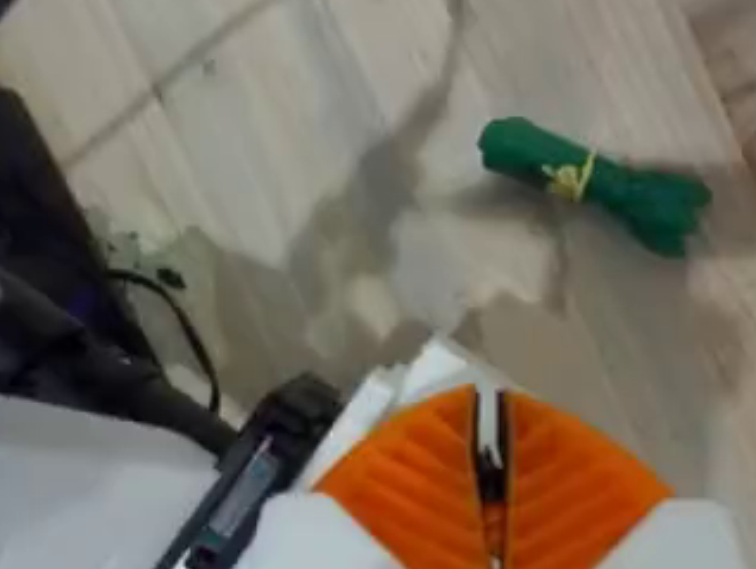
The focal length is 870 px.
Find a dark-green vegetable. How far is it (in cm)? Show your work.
Pixel: (597, 177)
Opposite edges: (489, 121), (700, 226)
Size in pixels = √((700 − 489)² + (226 − 121)²) = 236 px
Real size ≈ 9.8 cm
Distance = focal length × real size ÷ size in pixels = 870 × 9.8 ÷ 236 = 36.1 cm
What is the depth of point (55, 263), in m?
0.403
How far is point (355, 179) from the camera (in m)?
0.396
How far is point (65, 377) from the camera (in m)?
0.228
